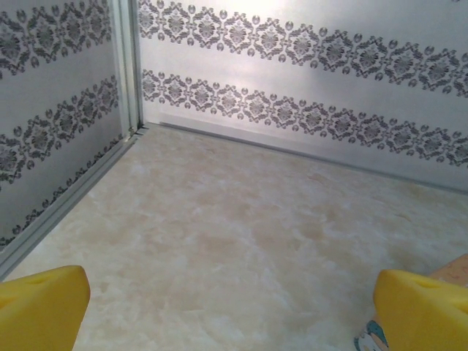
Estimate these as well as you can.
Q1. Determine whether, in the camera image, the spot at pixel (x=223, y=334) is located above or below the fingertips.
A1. below

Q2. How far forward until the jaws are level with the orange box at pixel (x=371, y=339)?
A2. approximately 11.8 centimetres

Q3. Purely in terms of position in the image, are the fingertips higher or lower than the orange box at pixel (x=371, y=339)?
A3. higher

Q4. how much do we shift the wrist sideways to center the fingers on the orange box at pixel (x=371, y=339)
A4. right 14.2 centimetres

